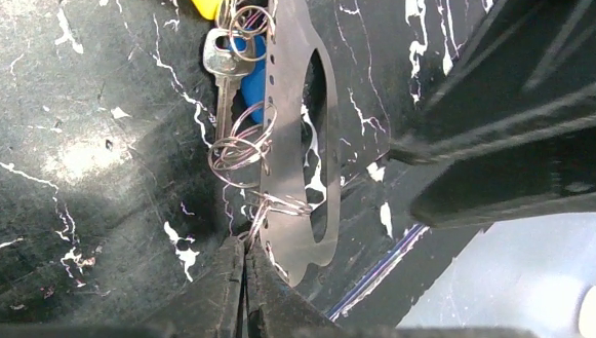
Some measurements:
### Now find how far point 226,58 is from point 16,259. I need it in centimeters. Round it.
12 cm

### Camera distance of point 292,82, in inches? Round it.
9 in

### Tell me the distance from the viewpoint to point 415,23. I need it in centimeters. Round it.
31 cm

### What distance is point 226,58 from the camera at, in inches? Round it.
8 in

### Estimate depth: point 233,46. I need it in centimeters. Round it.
20 cm

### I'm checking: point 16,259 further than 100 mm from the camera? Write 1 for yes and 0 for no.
1

